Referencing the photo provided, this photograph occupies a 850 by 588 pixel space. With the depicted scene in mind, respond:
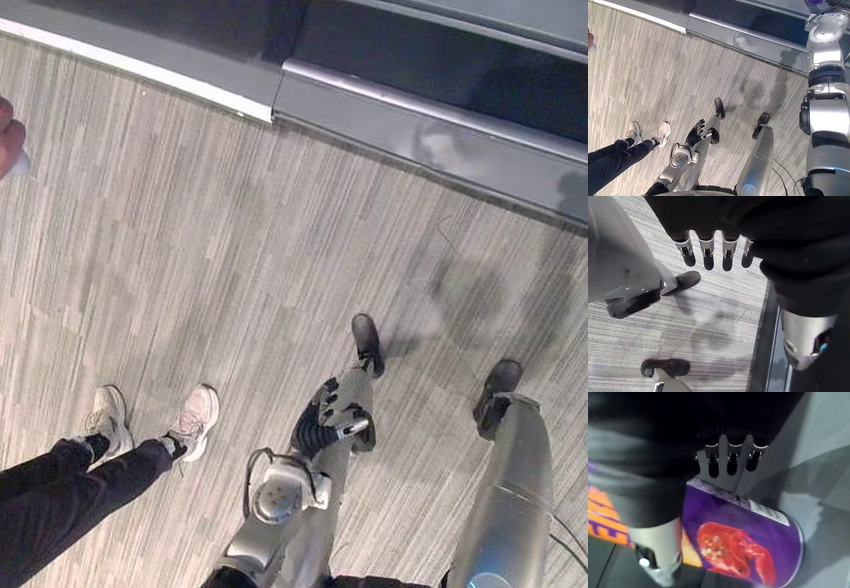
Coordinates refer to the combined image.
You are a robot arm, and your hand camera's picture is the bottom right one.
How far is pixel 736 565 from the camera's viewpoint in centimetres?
8.4

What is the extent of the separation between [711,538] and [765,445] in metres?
0.09

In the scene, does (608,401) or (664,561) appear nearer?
(608,401)

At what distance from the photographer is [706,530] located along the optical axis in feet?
0.26

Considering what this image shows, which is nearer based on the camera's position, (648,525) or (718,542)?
(648,525)

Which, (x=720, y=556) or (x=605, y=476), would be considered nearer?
(x=605, y=476)

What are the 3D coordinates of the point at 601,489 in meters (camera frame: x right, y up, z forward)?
(-0.044, 0.002, 0.047)

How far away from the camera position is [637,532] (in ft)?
0.19

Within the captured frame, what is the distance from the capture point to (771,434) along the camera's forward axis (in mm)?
75

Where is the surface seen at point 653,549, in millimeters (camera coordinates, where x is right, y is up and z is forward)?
(-31, -28, 62)

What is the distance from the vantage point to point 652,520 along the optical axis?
5.6 centimetres

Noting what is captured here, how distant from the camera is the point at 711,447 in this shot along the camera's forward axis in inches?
5.05

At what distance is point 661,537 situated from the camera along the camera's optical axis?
61 mm

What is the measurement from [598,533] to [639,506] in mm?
50

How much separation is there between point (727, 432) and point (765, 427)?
0.02 metres

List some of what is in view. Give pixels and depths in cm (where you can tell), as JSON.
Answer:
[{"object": "orange package", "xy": [604, 518], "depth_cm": 7.2}, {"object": "grey shelf board", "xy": [825, 454]}, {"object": "purple can", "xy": [743, 542]}]

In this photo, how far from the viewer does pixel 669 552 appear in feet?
0.22

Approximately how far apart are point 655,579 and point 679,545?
0.02 metres
